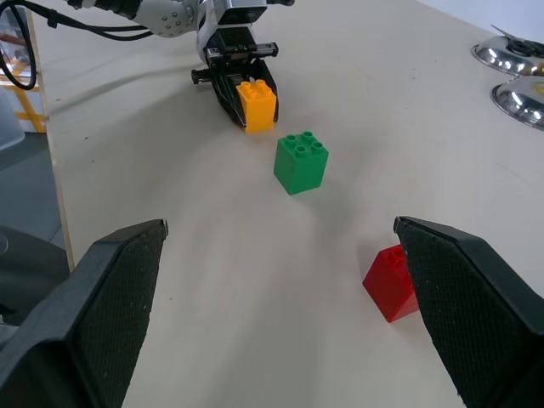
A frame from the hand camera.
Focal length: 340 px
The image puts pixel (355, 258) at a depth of 0.24 meters.
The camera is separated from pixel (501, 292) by 0.06 meters.
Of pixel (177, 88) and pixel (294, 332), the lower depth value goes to pixel (294, 332).
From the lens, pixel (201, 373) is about 0.18 meters away.
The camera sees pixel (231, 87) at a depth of 0.34 meters.
